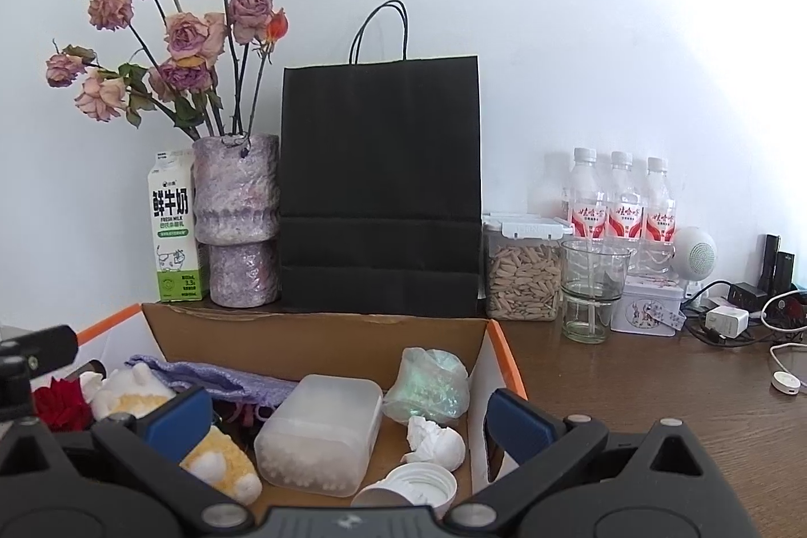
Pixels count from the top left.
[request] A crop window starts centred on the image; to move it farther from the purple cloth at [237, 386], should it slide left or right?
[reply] Right.
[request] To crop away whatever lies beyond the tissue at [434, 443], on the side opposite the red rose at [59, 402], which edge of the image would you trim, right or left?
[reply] Right.
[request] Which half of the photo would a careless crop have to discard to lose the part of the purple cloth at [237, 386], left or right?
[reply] Left.
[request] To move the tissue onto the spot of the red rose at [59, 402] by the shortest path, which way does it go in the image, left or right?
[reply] Left.
